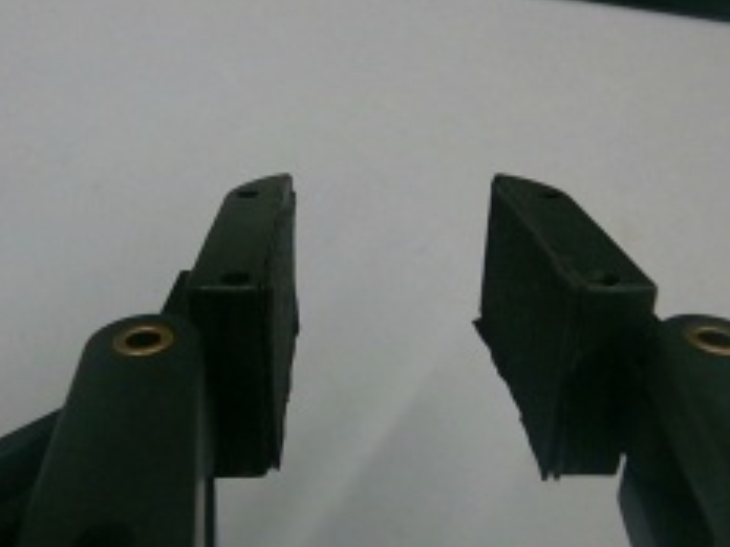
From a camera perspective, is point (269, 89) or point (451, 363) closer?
point (451, 363)

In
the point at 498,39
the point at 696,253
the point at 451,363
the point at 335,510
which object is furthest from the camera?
the point at 498,39

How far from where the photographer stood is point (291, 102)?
0.21m

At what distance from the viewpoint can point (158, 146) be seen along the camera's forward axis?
194mm

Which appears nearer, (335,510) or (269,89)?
(335,510)

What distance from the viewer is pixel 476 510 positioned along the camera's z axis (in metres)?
0.15

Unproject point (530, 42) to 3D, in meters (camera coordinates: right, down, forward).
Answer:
(0.061, -0.086, 0.255)

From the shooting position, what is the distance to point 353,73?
0.23 m

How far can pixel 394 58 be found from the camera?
0.23 meters

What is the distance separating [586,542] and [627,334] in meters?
0.09

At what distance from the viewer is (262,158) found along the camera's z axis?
7.81 inches

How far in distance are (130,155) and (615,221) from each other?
14.4 centimetres

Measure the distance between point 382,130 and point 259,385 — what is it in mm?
144

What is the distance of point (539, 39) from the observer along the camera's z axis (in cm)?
25.7

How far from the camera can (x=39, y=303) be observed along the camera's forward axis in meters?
0.16

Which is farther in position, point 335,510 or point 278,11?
point 278,11

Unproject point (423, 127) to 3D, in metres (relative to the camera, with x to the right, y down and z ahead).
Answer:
(0.018, -0.047, 0.218)

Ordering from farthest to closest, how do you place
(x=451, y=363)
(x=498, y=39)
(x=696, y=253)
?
1. (x=498, y=39)
2. (x=696, y=253)
3. (x=451, y=363)

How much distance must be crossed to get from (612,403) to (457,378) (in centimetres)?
8.3

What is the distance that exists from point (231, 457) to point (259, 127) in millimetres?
138

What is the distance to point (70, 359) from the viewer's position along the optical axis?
153 mm

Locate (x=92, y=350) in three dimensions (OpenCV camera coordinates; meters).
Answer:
(-0.030, 0.009, 0.075)

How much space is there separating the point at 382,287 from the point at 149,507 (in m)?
0.13
